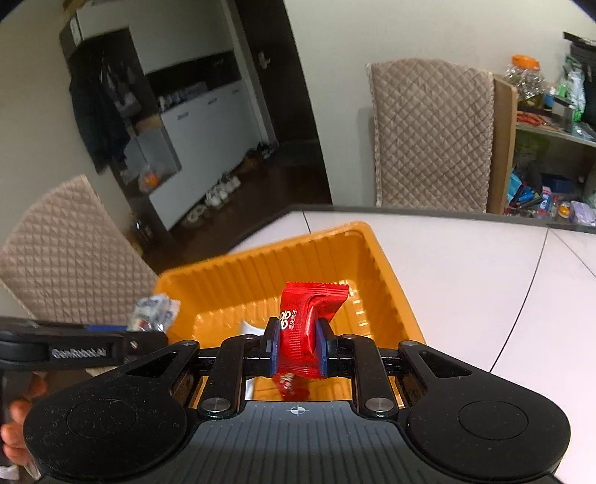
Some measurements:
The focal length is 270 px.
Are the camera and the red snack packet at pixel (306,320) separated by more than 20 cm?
No.

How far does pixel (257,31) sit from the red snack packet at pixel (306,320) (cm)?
About 314.4 cm.

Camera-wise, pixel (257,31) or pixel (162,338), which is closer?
Pixel (162,338).

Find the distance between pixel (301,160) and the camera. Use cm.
About 258.6 cm.

